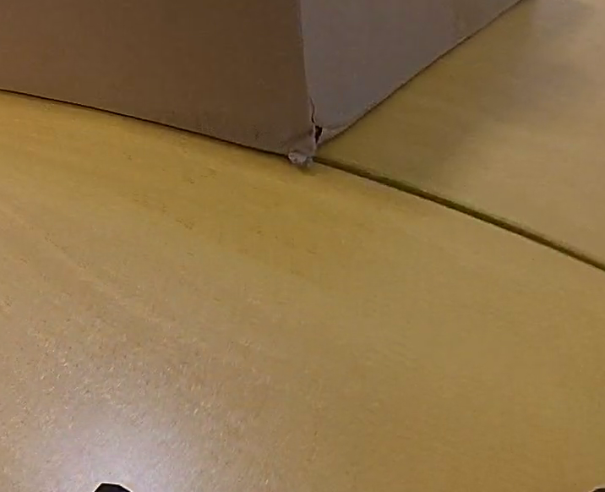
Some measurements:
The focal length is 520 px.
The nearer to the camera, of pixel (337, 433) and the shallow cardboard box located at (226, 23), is pixel (337, 433).
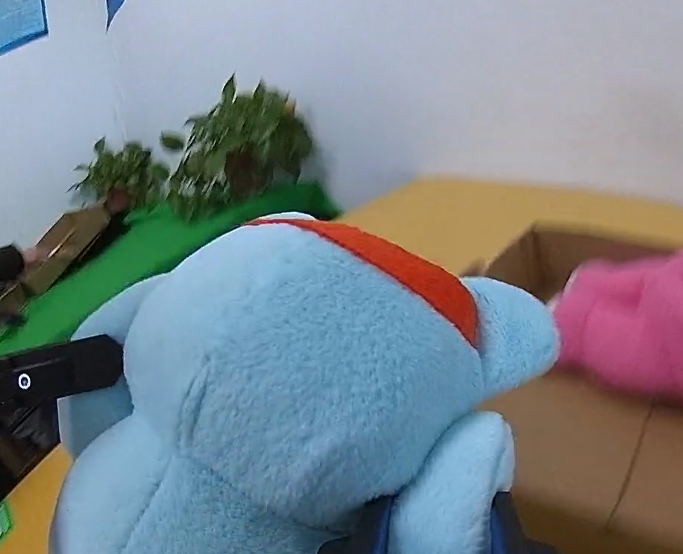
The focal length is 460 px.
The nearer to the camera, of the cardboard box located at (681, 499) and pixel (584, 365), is the cardboard box located at (681, 499).
